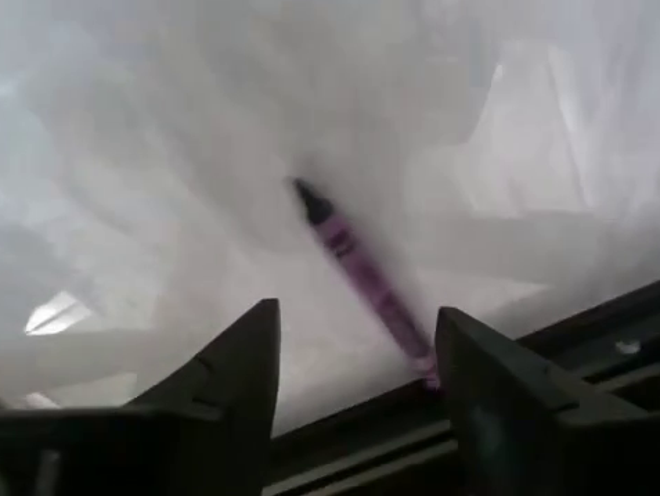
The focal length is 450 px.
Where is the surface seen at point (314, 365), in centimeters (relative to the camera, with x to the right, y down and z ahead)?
(-0.5, 3.5, 13.5)

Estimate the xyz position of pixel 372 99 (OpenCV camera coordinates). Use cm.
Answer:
(0.9, -3.2, 9.6)

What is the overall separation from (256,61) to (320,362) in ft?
0.282

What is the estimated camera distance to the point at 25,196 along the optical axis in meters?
0.099

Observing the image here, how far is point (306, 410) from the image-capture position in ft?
0.478

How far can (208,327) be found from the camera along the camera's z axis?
0.123 metres

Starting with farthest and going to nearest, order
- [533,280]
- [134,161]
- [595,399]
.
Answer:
[533,280] > [134,161] > [595,399]

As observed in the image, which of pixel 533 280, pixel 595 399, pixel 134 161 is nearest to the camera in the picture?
pixel 595 399

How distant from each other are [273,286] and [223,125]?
0.144 ft

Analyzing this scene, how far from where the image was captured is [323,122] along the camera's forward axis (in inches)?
3.83

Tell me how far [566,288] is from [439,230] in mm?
46

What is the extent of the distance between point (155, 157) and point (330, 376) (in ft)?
0.271

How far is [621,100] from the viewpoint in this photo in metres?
0.103

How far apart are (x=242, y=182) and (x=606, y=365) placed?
112 millimetres

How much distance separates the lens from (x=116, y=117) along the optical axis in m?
0.092

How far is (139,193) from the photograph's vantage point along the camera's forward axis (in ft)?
0.331

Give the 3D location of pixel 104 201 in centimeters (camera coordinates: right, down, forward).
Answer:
(-5.2, -1.1, 10.1)

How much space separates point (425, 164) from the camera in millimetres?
105

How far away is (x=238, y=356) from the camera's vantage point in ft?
0.248

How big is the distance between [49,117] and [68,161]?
0.033ft

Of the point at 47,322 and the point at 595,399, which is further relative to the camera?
the point at 47,322

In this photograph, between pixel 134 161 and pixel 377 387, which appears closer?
pixel 134 161

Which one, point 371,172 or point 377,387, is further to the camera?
point 377,387
